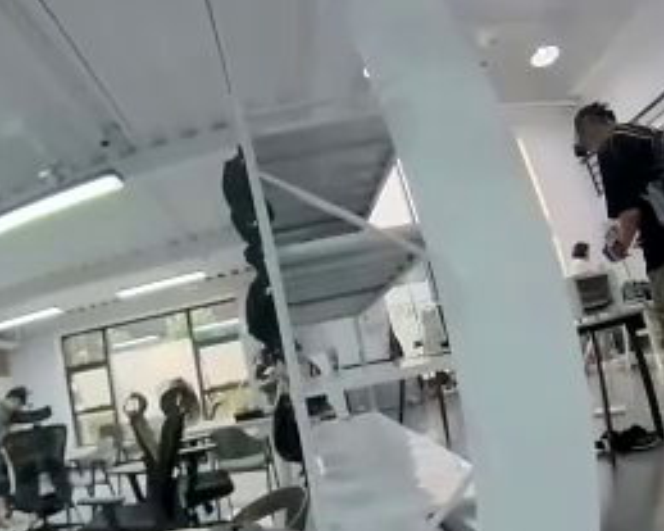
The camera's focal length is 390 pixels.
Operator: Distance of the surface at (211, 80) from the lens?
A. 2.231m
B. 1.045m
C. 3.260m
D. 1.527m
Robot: A. 2.231m
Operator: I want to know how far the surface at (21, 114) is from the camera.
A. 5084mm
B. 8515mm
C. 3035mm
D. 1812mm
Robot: D. 1812mm
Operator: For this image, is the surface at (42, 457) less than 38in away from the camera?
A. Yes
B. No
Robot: B. No
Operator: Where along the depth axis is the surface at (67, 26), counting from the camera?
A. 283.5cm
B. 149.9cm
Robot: B. 149.9cm
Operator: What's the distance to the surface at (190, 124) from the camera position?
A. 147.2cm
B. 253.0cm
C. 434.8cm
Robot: B. 253.0cm
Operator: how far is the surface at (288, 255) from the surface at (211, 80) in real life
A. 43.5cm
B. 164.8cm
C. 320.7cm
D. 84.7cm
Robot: B. 164.8cm
